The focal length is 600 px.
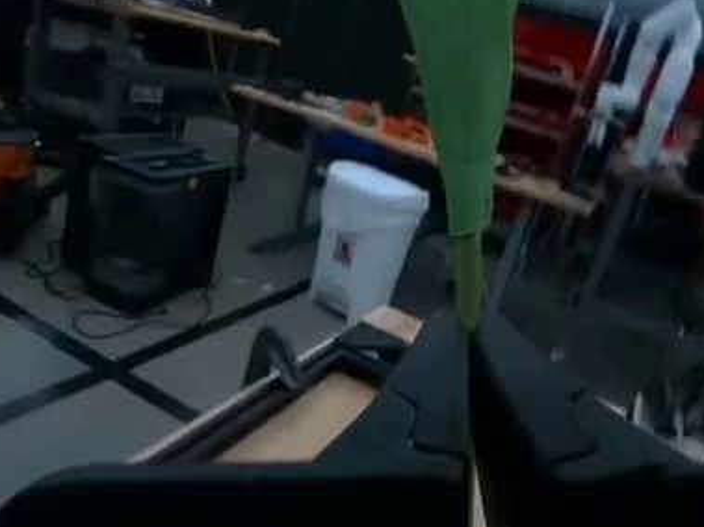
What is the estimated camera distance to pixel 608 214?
2360 mm

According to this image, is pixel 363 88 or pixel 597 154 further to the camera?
pixel 363 88

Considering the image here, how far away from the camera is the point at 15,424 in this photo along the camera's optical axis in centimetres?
163.7

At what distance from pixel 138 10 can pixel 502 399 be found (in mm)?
3399

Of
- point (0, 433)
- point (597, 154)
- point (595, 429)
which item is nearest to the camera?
point (595, 429)

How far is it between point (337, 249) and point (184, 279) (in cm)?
60.6

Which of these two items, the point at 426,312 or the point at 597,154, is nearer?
the point at 597,154

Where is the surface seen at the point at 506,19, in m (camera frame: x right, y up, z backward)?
(0.024, 0.038, -0.089)

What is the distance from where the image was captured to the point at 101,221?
223.8 centimetres

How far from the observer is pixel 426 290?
3.015 m

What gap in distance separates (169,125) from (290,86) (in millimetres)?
917

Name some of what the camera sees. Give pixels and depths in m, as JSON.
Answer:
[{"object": "long leaf", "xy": [463, 51], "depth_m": 0.088}]

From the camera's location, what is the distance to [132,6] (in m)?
3.049

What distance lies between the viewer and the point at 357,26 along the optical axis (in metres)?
4.310

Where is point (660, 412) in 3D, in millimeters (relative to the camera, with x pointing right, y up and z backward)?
(314, -153, -585)

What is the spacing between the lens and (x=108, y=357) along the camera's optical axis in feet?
6.476

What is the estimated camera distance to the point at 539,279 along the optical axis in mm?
3421

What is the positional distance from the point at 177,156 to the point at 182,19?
1.273m
